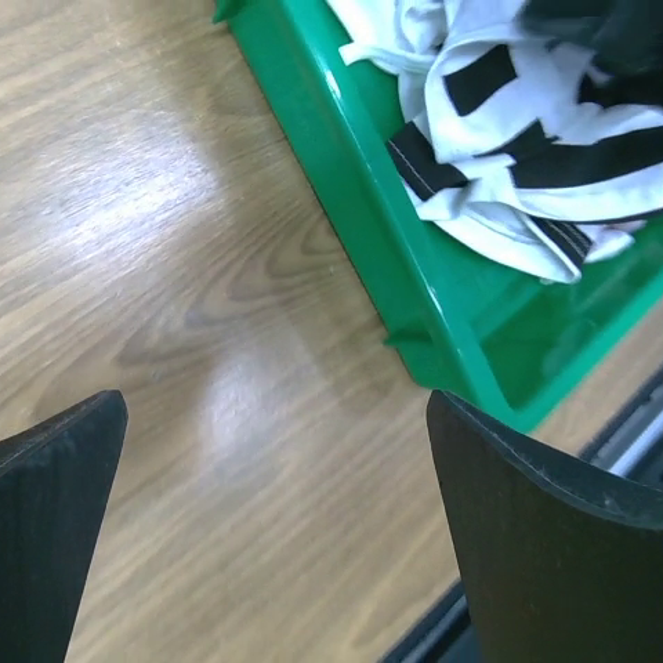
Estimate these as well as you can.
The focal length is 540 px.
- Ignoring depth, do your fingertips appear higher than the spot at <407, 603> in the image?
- Yes.
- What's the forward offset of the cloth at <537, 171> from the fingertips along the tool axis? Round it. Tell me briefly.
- Roughly 13 centimetres.
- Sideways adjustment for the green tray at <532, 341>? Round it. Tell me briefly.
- Something like 12 centimetres to the right.
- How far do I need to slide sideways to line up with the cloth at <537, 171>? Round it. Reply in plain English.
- 11 centimetres to the right to line up with the cloth at <537, 171>.
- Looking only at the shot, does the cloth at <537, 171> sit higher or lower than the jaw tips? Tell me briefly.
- In the shot, the cloth at <537, 171> appears higher than the jaw tips.
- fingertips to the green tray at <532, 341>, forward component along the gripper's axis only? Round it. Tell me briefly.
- The green tray at <532, 341>: 8 centimetres.
